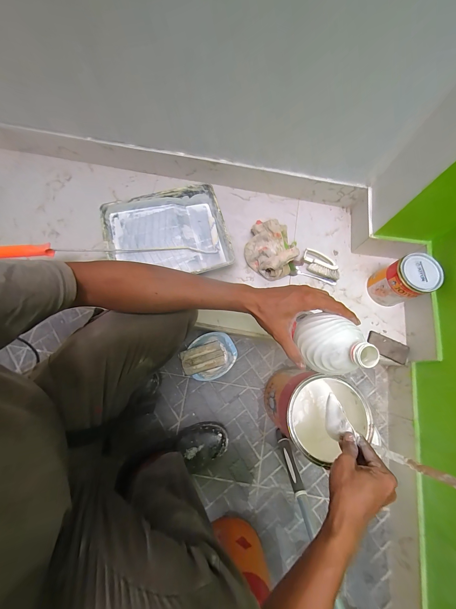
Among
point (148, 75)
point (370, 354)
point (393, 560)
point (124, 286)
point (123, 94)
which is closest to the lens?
point (370, 354)

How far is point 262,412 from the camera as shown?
0.656m

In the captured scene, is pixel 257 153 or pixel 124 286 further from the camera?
pixel 257 153

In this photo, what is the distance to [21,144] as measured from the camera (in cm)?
75.6

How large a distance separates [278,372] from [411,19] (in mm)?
765

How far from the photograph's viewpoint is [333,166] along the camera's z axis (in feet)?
2.082

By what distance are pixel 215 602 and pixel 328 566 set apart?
0.486ft

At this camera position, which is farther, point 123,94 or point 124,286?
point 123,94

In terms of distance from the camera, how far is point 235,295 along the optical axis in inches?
13.67

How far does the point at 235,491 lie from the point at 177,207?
854 millimetres

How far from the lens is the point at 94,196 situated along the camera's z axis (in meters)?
0.776

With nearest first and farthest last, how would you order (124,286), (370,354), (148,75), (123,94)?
(370,354)
(124,286)
(148,75)
(123,94)

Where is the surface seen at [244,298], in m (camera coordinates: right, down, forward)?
(0.026, -0.009, 0.345)

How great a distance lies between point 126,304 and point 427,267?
0.699 m

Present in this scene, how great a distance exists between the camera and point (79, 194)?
77.3cm

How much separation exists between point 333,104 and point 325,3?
233mm

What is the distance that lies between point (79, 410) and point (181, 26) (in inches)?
21.92

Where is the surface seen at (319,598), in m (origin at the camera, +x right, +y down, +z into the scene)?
(0.101, 0.325, 0.246)

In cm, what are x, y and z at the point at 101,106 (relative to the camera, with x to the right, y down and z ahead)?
(-33.4, -51.9, 58.3)

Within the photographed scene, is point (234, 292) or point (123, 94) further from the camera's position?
point (123, 94)

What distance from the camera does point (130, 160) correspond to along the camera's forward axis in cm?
74.1

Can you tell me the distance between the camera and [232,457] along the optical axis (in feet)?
2.063

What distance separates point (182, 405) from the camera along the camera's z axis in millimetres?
652
